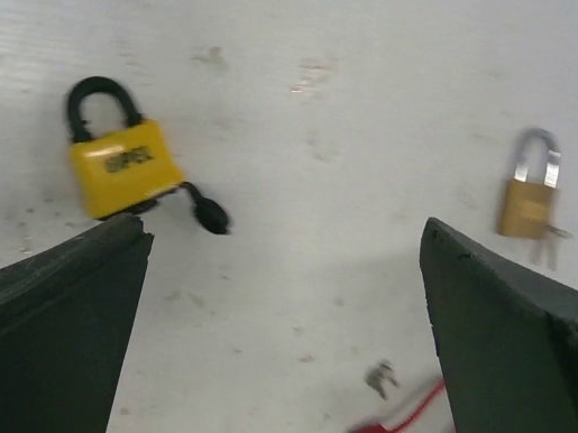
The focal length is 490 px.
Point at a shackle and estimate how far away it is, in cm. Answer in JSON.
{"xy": [94, 84], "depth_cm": 23.9}
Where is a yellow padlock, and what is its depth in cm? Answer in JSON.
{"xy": [128, 172], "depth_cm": 22.8}
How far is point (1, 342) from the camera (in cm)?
7.8
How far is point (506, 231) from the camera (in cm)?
42.6
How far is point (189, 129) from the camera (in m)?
0.270
